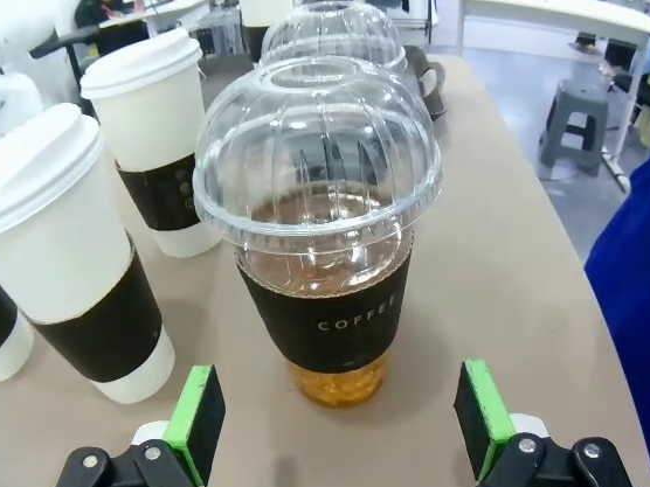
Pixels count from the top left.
Input: Measure how much further back pixel (130, 222) is relative to pixel (497, 409).
Output: 11.3 in
Input: How much further away from here is pixel (275, 27) than pixel (94, 199)?
Output: 2.2 in
Input: Estimate the true distance between pixel (497, 409) and pixel (94, 199).
Output: 6.9 in
Input: Measure the straight-line distance from pixel (571, 227) to pixel (275, 27).
Output: 67.8 in
Input: Give me the depth of pixel (571, 227).
Output: 62.1 in
Input: If I drew a straight line from pixel (185, 378) to pixel (130, 222), how long would it be?
Output: 7.9 in
Input: Can you tell how far pixel (185, 378) is from the camera?
Output: 9.9 in
Input: Estimate how far from the lens pixel (329, 424) is.
Output: 8.7 in
